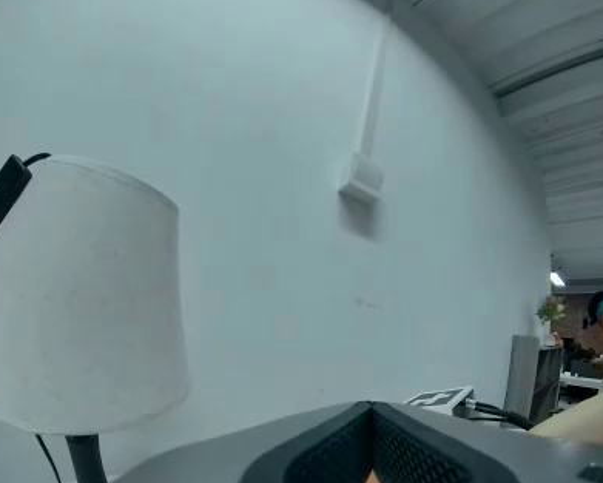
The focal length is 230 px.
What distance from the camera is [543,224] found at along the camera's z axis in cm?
115.7

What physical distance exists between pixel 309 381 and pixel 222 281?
236 millimetres

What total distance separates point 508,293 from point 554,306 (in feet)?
1.243

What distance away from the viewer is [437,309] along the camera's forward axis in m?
0.549

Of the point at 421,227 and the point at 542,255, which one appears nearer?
the point at 421,227

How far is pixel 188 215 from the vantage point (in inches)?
15.20

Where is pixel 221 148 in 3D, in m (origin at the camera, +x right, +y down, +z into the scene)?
(-0.145, -0.164, 0.425)

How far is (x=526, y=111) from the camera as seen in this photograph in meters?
0.950

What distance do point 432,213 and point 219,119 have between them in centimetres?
56.7

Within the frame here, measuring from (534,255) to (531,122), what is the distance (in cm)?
101.1

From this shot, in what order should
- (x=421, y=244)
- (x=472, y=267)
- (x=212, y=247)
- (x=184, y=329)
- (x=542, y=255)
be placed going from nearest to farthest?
(x=184, y=329) → (x=212, y=247) → (x=421, y=244) → (x=472, y=267) → (x=542, y=255)

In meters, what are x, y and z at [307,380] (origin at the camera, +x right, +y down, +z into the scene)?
(0.000, 0.254, 0.388)

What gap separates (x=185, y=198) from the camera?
15.33 inches

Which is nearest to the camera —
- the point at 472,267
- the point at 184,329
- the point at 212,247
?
the point at 184,329

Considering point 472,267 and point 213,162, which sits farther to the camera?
point 472,267

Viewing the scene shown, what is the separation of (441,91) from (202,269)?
102.3 cm

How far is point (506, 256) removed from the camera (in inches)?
30.89

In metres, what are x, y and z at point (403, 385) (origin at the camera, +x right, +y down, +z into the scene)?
(0.235, 0.351, 0.460)

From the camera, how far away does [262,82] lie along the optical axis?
0.481 meters

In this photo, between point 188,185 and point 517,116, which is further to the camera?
point 517,116

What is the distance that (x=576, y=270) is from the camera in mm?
2029

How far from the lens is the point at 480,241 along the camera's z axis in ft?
2.291

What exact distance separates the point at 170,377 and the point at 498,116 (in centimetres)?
177.4
